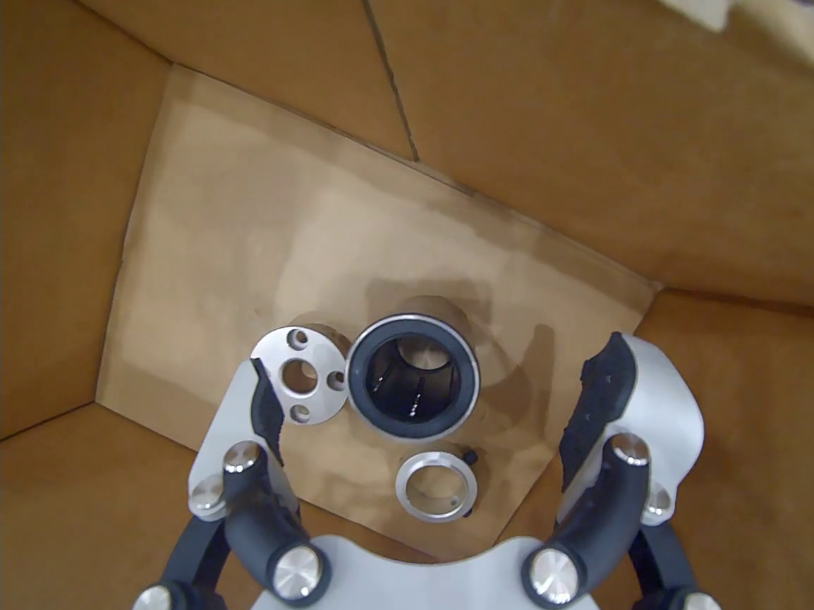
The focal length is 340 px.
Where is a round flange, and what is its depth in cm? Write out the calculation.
Location: (302, 362)
Edge pixels: (283, 328), (334, 415)
Apparent size = sqrt((334 - 283)**2 + (415 - 328)**2) = 101 px
Real size ~ 5.2 cm
Depth = focal length * real size / apparent size = 340 * 5.2 / 101 = 17.5 cm
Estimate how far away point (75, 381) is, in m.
0.192
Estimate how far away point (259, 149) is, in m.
0.168
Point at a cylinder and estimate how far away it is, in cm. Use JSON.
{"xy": [421, 362], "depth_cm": 18.7}
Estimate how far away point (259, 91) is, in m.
0.151
